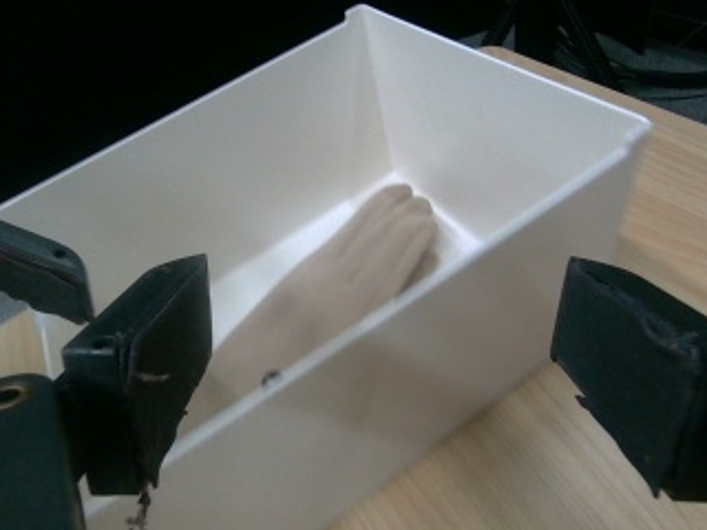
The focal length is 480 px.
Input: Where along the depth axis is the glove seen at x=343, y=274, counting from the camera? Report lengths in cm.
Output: Roughly 34.7 centimetres
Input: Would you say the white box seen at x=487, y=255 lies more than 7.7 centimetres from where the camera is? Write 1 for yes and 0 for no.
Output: 1
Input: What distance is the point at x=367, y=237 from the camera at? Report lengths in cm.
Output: Roughly 36.0 centimetres
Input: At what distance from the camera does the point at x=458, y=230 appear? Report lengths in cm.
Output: Roughly 36.1 centimetres
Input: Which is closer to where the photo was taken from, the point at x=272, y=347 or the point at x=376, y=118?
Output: The point at x=272, y=347
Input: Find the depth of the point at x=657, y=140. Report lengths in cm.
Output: Roughly 39.0 centimetres
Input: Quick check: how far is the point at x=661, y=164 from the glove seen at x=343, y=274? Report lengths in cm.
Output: Roughly 25.7 centimetres
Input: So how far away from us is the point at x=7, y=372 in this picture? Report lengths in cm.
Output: Roughly 35.9 centimetres
